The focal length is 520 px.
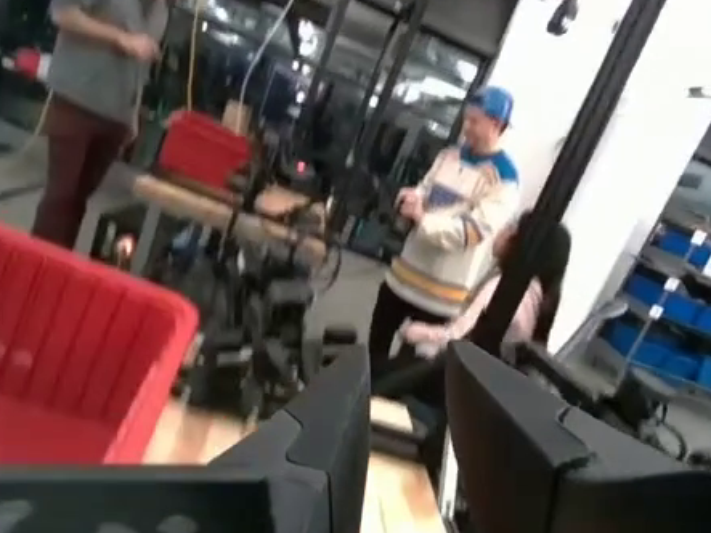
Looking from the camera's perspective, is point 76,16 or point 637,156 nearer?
point 76,16

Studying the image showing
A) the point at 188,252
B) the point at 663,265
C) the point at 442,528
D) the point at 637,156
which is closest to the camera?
the point at 442,528

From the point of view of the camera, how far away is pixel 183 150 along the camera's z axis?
253.2cm

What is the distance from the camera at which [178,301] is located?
0.657m

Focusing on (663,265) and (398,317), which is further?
(663,265)

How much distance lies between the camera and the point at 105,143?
8.165ft

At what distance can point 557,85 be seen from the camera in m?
5.095

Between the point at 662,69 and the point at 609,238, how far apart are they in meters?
1.667

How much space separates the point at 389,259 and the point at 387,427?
68.57 inches

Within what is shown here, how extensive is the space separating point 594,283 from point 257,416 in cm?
463.9

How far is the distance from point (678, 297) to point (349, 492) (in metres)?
6.229

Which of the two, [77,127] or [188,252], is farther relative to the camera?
[188,252]

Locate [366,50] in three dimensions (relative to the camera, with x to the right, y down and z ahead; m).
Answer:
(0.110, -2.107, 5.102)

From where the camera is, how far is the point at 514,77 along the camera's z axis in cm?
527.1

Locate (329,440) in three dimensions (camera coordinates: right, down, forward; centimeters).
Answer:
(-0.3, 2.2, 6.4)

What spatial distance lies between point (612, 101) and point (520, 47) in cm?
511.3

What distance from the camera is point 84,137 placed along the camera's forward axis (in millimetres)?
2420

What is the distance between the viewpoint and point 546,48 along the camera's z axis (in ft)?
16.879

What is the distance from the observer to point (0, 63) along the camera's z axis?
15.431 ft

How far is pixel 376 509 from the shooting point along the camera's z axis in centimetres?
74.6

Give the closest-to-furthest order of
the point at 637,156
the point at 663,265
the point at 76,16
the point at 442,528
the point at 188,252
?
the point at 442,528 < the point at 76,16 < the point at 188,252 < the point at 637,156 < the point at 663,265

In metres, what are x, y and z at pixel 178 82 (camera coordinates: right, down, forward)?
(-1.627, -1.693, 4.831)

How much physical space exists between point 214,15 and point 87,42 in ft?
10.239
